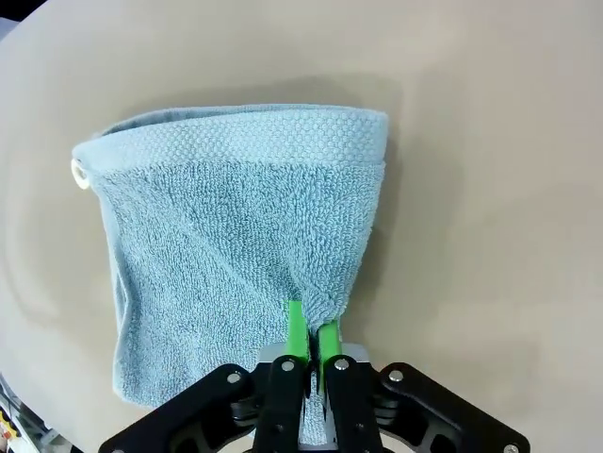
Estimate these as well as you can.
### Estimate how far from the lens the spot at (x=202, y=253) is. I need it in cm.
Roughly 15.3 centimeters from the viewpoint.

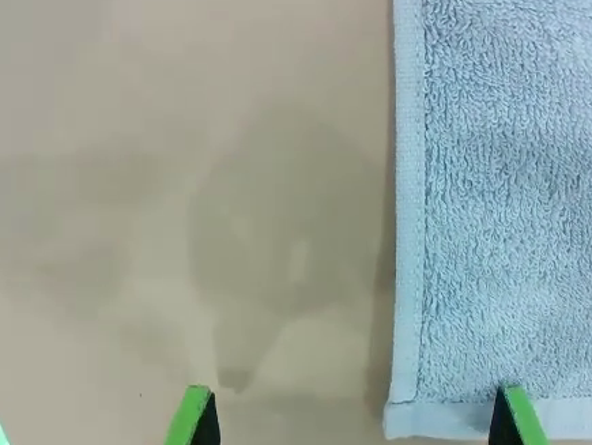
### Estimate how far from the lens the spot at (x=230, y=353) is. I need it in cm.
Roughly 14.7 centimeters from the viewpoint.

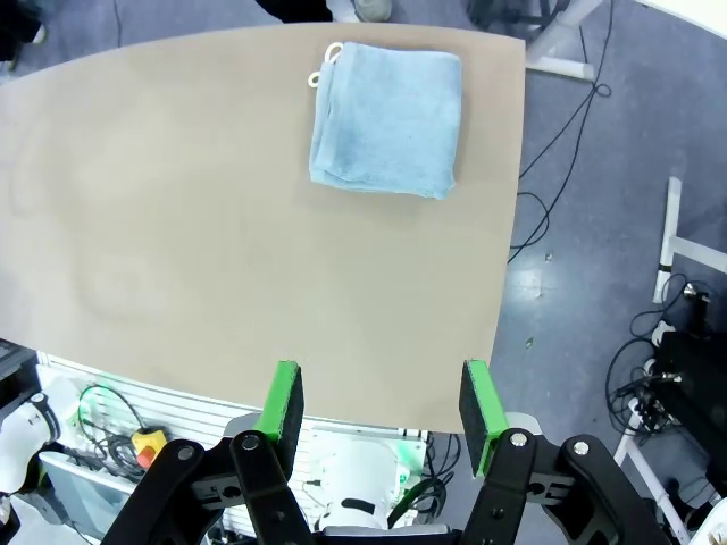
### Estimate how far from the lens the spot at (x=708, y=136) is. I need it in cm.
Roughly 120.3 centimeters from the viewpoint.

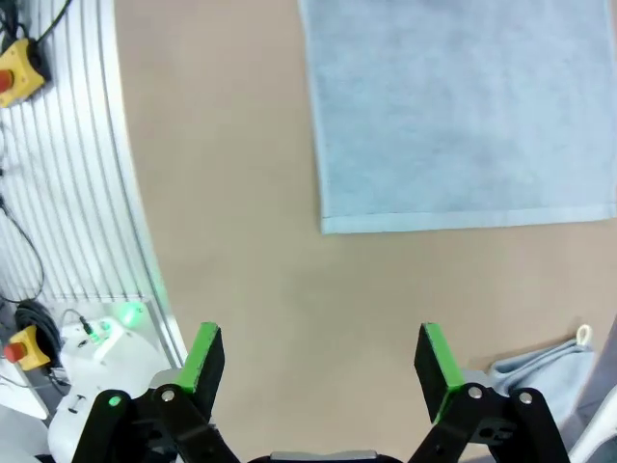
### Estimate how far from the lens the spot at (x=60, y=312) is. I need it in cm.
Roughly 53.1 centimeters from the viewpoint.

